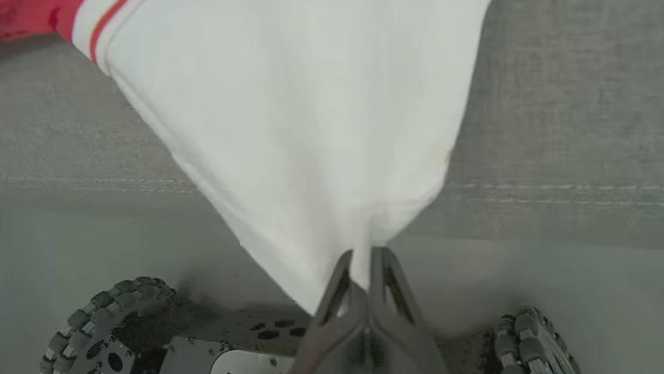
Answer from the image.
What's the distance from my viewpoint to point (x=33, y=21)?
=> Close to 193 millimeters.
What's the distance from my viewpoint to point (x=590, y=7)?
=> Close to 118 millimeters.
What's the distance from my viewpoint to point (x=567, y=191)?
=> Close to 135 millimeters.
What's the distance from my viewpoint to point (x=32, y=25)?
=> Close to 195 millimeters.
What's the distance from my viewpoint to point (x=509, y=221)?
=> Close to 145 millimeters.
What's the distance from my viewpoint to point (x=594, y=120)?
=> Close to 126 millimeters.
